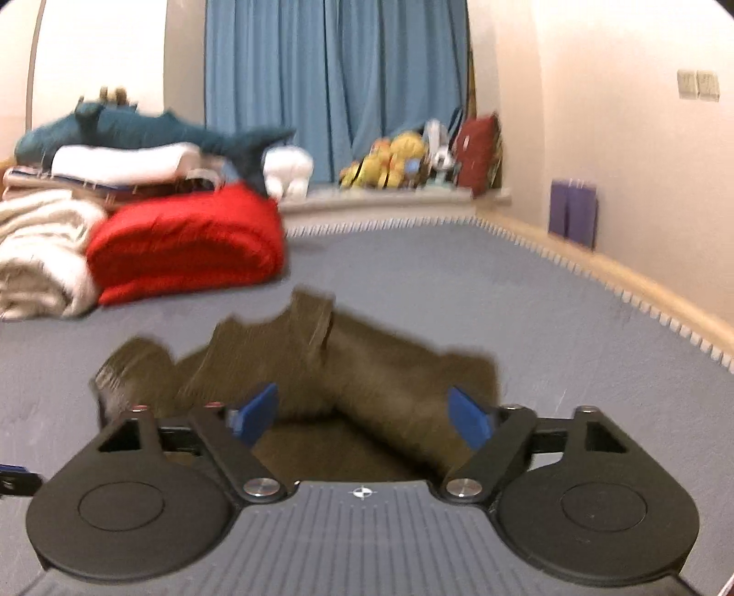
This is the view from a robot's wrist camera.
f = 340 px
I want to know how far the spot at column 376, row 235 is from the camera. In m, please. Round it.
1.28 m.
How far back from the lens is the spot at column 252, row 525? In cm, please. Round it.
5 cm.
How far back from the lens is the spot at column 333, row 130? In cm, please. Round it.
179 cm.
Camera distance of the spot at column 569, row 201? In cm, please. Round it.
109 cm.
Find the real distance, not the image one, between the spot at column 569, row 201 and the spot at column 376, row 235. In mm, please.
773 mm.
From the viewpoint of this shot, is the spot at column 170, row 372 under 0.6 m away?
Yep.
